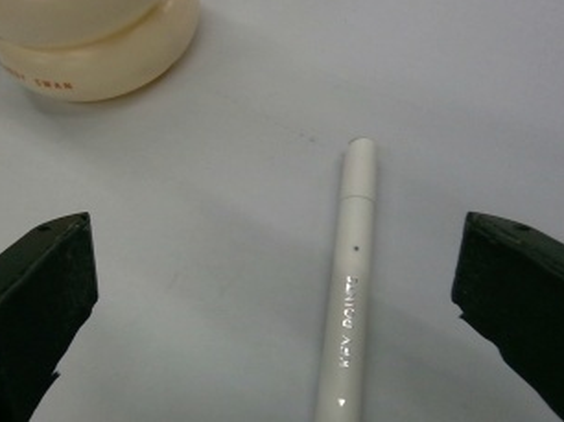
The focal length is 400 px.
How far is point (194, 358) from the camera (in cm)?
13.5
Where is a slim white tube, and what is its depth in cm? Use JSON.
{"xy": [340, 400], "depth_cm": 11.8}
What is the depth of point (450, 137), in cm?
16.4
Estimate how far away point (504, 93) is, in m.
0.172
